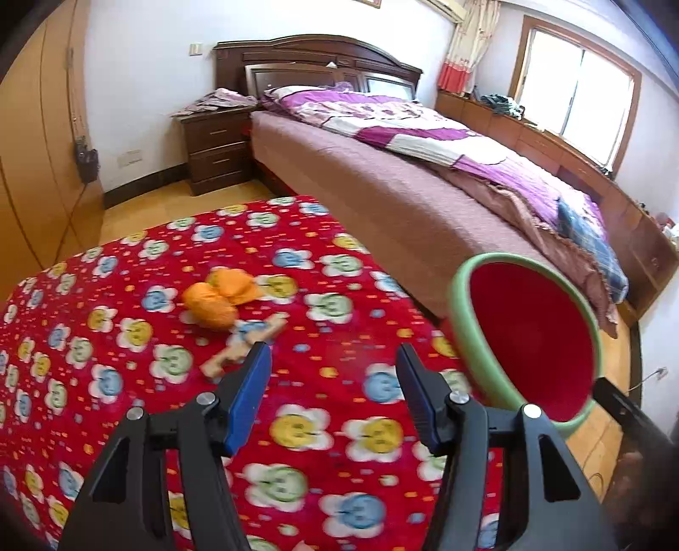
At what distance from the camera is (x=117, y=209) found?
1.24 metres

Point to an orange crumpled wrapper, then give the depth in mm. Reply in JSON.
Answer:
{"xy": [214, 303], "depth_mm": 194}

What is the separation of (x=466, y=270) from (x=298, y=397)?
21.0cm

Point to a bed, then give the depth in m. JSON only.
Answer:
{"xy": [424, 204], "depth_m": 0.682}

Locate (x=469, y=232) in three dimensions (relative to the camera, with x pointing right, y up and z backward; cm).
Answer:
(34.2, 12.3, -60.0)

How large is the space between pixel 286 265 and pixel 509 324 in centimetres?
33.8

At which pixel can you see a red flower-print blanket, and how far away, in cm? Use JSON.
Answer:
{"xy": [297, 403], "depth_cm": 16.7}

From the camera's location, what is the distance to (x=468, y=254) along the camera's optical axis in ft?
1.97

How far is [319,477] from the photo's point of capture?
131 millimetres

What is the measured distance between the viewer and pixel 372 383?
182mm

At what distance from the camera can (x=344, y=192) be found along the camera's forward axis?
0.90 meters

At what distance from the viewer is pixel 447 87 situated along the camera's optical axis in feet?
7.48

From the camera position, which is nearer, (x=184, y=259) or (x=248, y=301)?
(x=248, y=301)

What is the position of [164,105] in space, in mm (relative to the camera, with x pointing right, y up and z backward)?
(-1088, 1110, -1099)

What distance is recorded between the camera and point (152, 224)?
1173 millimetres

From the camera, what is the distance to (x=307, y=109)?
3.873ft

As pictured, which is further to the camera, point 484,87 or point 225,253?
point 484,87

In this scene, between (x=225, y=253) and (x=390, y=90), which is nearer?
(x=225, y=253)

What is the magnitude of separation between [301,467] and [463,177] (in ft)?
2.89

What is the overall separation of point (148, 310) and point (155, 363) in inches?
2.37
